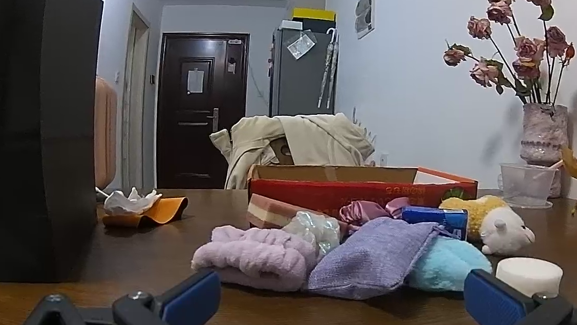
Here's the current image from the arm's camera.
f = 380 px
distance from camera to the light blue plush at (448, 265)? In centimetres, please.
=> 31.4 cm.
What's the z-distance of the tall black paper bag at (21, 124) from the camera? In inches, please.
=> 9.2 in.
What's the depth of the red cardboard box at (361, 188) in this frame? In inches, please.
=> 20.1 in.
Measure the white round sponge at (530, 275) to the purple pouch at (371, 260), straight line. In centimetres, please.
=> 13.2 cm.
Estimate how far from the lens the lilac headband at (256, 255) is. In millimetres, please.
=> 300 mm.
